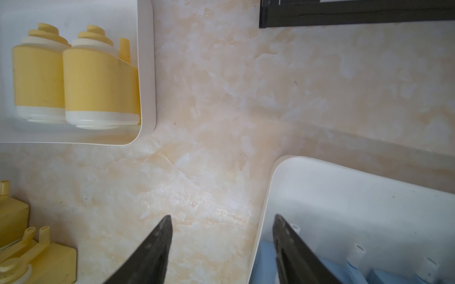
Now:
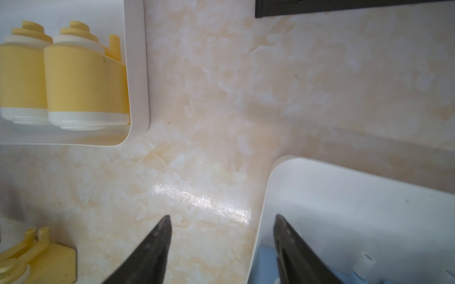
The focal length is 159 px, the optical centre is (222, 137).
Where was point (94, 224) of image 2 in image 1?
[97, 223]
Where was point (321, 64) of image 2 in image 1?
[319, 72]
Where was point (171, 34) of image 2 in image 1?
[179, 39]
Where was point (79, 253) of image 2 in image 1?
[80, 252]
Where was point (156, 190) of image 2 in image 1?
[161, 189]
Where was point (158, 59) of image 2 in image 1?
[166, 62]
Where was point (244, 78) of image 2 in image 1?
[248, 83]
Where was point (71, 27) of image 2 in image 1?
[88, 31]
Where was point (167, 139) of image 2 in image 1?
[173, 139]
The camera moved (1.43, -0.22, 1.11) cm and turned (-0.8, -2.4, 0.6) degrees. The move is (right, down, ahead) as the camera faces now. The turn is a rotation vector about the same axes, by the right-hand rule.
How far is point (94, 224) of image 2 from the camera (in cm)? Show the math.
Match in image 1: (97, 223)
Lens distortion: small, but non-square pixels can throw off triangulation
Depth by eye ≈ 24.0 cm
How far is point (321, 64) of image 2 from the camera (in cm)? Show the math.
Match in image 1: (319, 72)
Lens distortion: small, but non-square pixels can throw off triangulation
Depth by eye ≈ 16.7 cm
